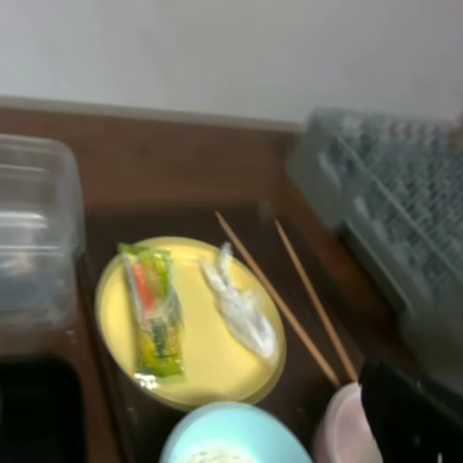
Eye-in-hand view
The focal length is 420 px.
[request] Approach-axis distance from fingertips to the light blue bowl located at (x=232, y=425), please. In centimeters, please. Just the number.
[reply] 15.1
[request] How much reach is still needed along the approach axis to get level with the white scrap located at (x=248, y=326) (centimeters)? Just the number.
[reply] 25.1
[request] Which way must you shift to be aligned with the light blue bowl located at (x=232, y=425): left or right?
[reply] right
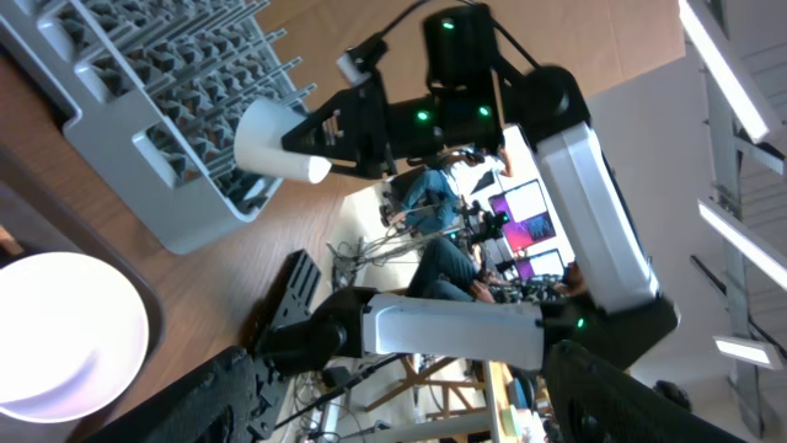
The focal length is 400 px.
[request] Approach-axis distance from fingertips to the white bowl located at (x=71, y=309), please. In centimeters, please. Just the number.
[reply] 18.8
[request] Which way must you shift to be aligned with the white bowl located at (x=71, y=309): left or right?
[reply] left
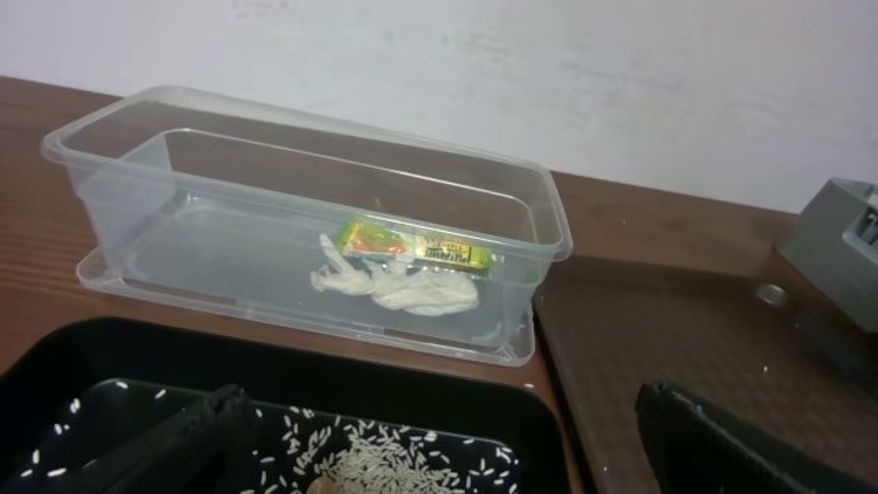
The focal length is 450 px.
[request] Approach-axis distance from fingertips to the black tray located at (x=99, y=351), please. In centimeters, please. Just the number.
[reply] 11.5
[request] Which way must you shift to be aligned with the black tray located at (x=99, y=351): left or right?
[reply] left
